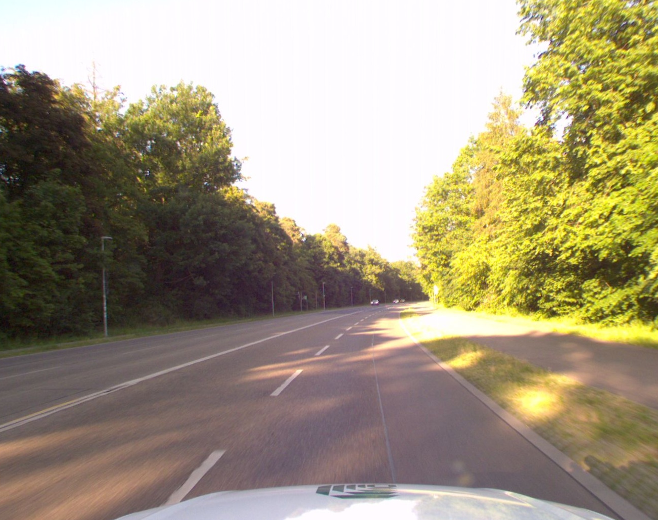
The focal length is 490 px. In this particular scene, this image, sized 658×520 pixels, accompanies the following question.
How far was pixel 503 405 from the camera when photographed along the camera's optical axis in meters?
6.80

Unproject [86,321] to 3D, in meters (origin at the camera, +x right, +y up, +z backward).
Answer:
(-13.62, -3.49, -28.02)

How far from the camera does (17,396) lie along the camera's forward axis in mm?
8323

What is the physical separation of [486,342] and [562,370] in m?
6.49

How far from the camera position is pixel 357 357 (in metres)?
12.9

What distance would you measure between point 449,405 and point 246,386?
3.76m

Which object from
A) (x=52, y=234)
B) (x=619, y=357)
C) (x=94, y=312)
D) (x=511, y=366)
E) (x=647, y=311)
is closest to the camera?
(x=511, y=366)

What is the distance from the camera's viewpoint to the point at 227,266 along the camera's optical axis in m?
40.4

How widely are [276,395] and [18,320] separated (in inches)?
733

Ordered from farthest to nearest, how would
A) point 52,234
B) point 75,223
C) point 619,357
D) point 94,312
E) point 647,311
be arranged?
point 94,312 > point 75,223 > point 52,234 > point 647,311 > point 619,357

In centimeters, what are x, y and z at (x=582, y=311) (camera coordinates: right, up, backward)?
(1007, -201, -1888)

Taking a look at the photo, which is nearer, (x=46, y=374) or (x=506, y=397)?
(x=506, y=397)

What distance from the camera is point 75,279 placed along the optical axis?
25485 mm

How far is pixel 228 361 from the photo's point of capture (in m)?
12.8

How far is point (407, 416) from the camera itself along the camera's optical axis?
6.24 metres

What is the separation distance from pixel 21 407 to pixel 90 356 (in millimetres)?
7948

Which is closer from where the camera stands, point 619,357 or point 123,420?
point 123,420

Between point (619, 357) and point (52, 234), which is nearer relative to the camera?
point (619, 357)

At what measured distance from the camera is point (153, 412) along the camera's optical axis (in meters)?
6.91

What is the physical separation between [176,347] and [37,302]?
28.1 feet

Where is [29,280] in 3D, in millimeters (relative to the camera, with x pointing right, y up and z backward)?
(-13306, -966, -22437)

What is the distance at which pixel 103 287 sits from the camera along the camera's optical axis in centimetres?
3113

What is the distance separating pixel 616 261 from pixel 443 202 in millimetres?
39134
